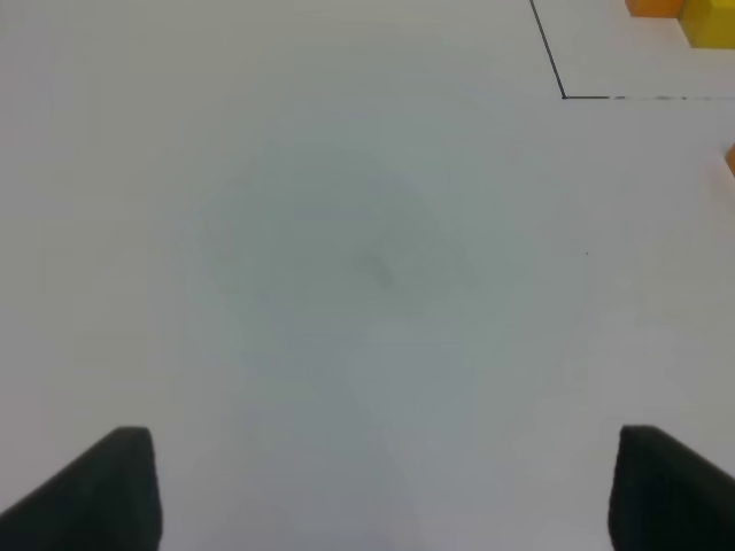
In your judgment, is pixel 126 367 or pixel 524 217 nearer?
pixel 126 367

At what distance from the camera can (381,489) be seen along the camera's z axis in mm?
293

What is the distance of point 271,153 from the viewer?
1.336 feet

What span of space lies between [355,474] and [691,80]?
1.196 ft

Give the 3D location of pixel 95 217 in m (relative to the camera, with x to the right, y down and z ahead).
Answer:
(-0.142, -0.028, 0.369)

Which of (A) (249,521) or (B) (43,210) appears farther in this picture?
(B) (43,210)

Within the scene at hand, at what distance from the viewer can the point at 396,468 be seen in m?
0.298

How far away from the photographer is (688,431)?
1.048 ft

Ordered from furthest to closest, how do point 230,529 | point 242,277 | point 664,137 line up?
point 664,137
point 242,277
point 230,529

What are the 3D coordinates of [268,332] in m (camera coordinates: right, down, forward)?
(-0.047, 0.029, 0.334)

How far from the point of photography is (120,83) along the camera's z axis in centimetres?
43.5

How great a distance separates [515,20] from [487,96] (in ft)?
0.312

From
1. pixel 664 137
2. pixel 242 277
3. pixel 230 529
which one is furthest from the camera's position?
pixel 664 137

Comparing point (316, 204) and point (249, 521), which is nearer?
point (249, 521)

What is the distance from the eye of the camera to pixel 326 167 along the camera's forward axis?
1.326 ft

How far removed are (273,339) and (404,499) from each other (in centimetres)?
9.6

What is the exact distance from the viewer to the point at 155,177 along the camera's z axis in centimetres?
39.0

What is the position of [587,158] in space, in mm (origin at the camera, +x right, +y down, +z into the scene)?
(134, -68, 425)

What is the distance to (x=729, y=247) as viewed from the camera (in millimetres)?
390

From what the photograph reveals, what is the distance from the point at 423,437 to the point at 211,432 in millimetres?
92

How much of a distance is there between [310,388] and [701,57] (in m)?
0.379

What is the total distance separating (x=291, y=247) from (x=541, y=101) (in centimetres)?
20.2

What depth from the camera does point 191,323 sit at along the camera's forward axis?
0.335 m
